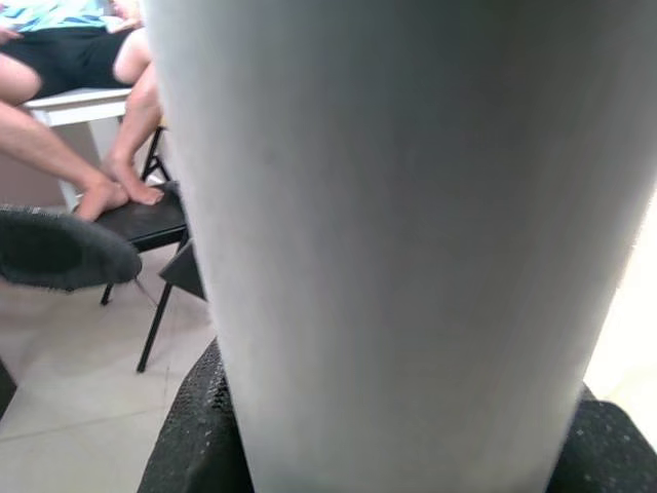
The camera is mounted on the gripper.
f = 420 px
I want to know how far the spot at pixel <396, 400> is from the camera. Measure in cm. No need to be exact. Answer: Depth: 5 cm.
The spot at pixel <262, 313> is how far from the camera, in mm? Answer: I'd estimate 52 mm.
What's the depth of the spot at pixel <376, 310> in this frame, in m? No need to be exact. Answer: It's about 0.05 m away.
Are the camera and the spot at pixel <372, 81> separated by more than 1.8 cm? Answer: Yes.
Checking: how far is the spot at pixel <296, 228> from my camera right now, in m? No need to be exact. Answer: About 0.05 m.
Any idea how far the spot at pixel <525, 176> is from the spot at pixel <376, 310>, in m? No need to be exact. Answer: It's about 0.02 m.
